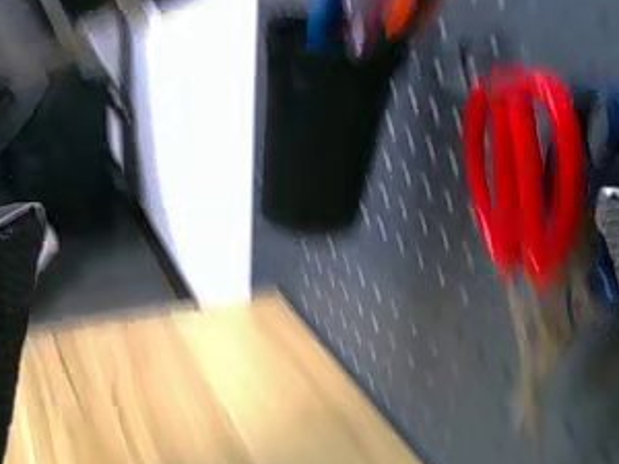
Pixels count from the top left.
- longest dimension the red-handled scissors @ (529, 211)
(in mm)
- 82 mm
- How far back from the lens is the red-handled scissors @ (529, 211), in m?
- 0.312 m
